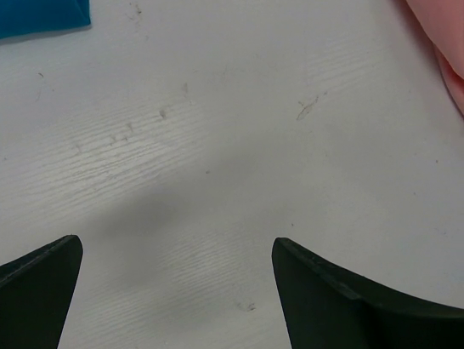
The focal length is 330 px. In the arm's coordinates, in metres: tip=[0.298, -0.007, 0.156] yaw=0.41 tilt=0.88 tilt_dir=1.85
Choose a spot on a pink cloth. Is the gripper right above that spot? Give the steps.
Pink cloth: pixel (440, 14)
Spot straight below the gripper: (157, 224)
Error right in the picture ≈ 0.246 m
Error up in the picture ≈ 0.187 m
Picture right, in the arm's axes = (cos(yaw), sin(yaw)) = (cos(0.41), sin(0.41)) = (0.917, 0.399)
Picture up, in the arm's axes = (-sin(yaw), cos(yaw)) = (-0.399, 0.917)
Move = error right × picture right + error up × picture up = 0.246 × (0.917, 0.399) + 0.187 × (-0.399, 0.917) = (0.151, 0.270) m
Goal = tip + move = (0.298, -0.007) + (0.151, 0.270) = (0.449, 0.263) m
Length of the move = √(0.151² + 0.270²) = 0.309 m
Lined up (within 0.02 m)? 0.309 ≥ 0.02, so no
